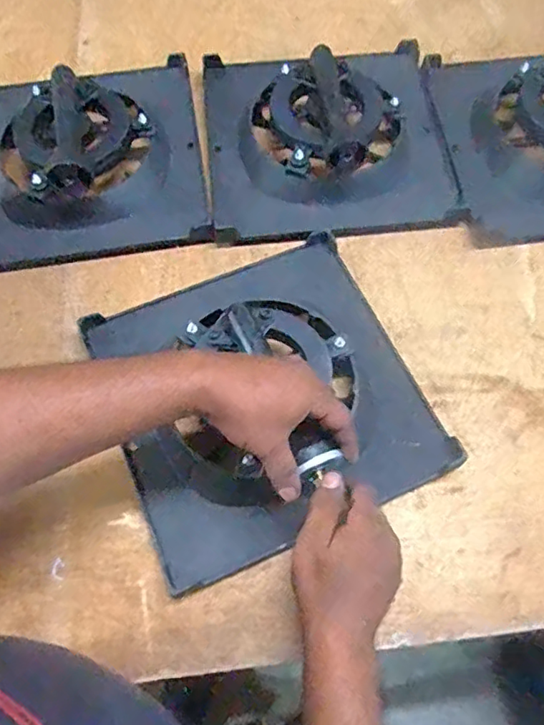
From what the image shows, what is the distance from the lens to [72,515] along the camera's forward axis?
0.546 meters

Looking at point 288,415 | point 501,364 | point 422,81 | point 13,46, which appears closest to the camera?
point 288,415

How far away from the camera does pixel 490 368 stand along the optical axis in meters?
0.608

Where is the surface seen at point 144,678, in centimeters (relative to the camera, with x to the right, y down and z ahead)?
(-10.8, 26.8, 48.2)

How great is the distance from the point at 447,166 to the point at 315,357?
321 millimetres

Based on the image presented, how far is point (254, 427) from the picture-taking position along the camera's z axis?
417 millimetres

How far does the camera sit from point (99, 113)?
68.1 centimetres

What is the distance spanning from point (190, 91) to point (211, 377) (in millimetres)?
530

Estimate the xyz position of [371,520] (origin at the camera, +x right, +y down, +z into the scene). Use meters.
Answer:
(0.075, 0.119, 0.429)

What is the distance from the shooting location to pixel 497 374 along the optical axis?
0.604 meters

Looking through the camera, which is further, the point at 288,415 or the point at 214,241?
the point at 214,241

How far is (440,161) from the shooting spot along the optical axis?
27.16 inches

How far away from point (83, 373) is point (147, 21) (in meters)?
0.730

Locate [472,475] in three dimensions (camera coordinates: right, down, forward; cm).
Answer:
(19.6, 11.0, 55.7)

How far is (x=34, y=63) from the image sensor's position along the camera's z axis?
82.6 centimetres

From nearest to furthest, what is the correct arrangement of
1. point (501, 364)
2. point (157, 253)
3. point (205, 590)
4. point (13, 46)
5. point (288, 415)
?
point (288, 415), point (205, 590), point (501, 364), point (157, 253), point (13, 46)

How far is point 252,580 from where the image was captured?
0.521m

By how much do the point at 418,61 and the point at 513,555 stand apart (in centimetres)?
63.4

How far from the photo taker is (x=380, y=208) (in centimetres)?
68.0

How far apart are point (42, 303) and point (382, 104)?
467mm

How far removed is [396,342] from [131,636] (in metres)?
0.389

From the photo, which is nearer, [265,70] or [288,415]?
[288,415]

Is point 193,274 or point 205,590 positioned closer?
point 205,590
